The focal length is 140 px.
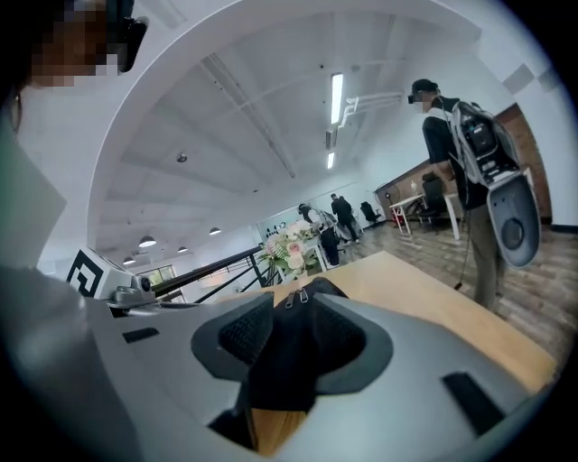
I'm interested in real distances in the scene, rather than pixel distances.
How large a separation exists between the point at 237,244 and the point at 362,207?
556.6cm

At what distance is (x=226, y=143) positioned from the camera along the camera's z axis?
279.2 centimetres

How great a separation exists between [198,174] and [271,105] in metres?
2.81

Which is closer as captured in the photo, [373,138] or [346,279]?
[346,279]

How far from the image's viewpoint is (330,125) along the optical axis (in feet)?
8.20

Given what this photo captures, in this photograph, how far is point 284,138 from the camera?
10.790 ft

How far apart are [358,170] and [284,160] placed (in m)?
3.19

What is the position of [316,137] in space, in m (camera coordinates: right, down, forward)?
(0.779, -2.694, 3.595)

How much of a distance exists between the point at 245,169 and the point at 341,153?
3463mm

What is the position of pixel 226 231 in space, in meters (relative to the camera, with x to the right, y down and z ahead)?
(-2.987, 0.174, 5.990)

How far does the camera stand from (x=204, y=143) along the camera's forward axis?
2.52 m

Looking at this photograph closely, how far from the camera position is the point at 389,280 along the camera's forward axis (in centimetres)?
39.9

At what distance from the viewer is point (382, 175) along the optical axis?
3.74 m

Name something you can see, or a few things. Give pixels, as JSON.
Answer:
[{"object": "zip pulls", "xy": [302, 294]}]

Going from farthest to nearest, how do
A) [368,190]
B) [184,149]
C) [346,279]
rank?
[368,190], [184,149], [346,279]

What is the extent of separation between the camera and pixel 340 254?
3.61 meters

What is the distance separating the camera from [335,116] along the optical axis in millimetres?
2204

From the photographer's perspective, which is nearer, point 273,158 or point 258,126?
point 258,126
